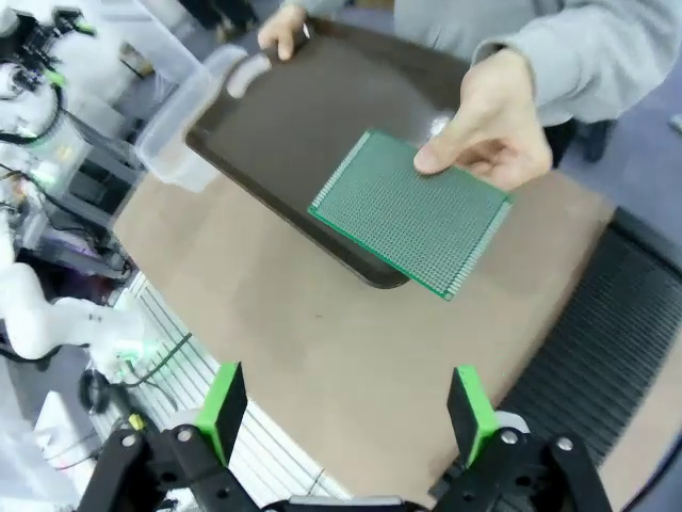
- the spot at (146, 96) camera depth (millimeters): 2486
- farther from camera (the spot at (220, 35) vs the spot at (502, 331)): spot at (220, 35)
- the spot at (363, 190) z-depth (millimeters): 276
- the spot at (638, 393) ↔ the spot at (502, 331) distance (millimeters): 226
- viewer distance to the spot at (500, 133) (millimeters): 252
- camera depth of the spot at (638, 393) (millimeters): 385
